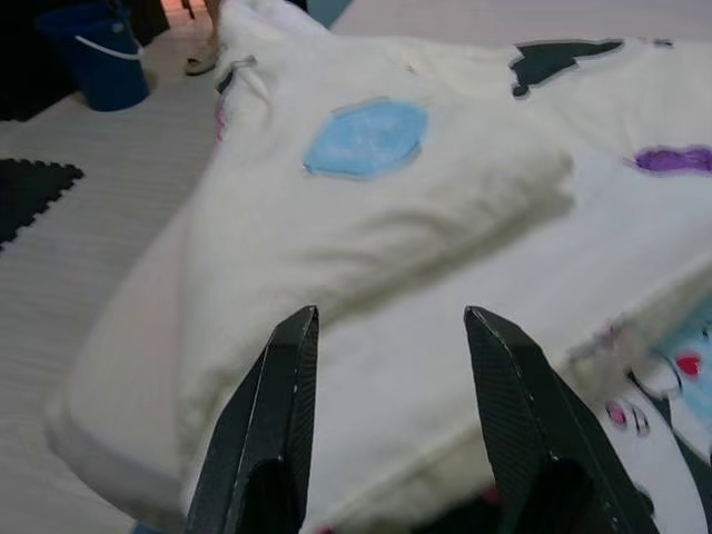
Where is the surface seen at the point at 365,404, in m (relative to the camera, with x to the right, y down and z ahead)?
(0.003, 0.058, 0.191)

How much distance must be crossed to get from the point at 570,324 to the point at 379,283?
9.1 cm

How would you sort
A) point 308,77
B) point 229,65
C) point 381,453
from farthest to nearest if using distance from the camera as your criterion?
1. point 229,65
2. point 308,77
3. point 381,453

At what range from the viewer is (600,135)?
0.43 meters

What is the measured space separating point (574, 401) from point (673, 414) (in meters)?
0.19

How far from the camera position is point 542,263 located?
23.5cm

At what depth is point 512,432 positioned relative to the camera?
0.08 metres

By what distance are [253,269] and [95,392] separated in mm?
172

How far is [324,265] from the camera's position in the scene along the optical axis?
239mm

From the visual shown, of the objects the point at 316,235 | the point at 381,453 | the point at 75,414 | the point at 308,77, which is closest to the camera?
the point at 381,453

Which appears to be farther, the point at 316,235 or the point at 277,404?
the point at 316,235

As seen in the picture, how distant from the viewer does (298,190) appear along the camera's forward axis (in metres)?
0.28

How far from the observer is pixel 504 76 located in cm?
52.7

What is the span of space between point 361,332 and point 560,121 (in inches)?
13.88

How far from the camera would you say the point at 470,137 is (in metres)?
0.29

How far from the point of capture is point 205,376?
0.22 meters

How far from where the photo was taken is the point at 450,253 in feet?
0.82

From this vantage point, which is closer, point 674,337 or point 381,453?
point 381,453

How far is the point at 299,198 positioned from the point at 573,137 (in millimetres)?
293

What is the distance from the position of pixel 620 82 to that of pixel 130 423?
557 mm

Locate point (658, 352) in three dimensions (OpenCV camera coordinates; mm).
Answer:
(164, 48, 250)

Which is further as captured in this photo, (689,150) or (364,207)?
(689,150)

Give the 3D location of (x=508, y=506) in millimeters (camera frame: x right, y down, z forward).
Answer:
(26, 42, 80)
